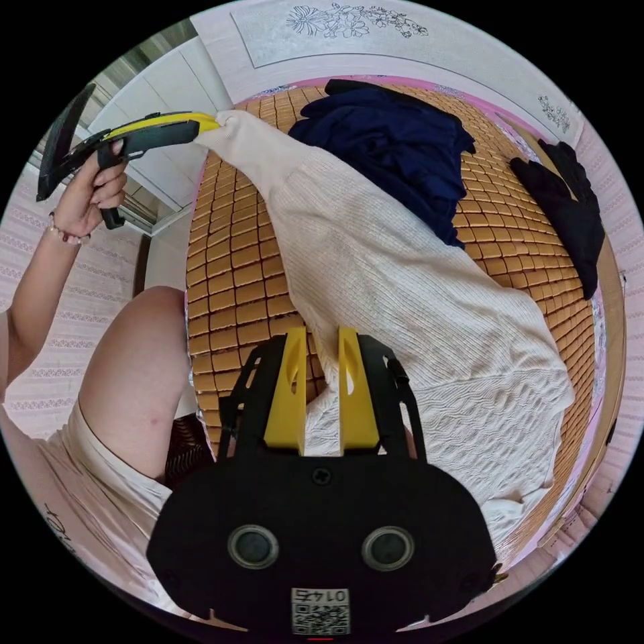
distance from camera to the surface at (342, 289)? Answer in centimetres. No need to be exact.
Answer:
15 cm
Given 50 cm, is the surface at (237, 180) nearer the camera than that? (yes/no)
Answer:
Yes
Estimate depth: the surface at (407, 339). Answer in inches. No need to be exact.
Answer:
6 in
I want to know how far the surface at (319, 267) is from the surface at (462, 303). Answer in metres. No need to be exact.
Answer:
0.13 m
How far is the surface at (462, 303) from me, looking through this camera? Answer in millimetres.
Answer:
141 mm
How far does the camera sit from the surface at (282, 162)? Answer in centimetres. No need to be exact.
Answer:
15 cm
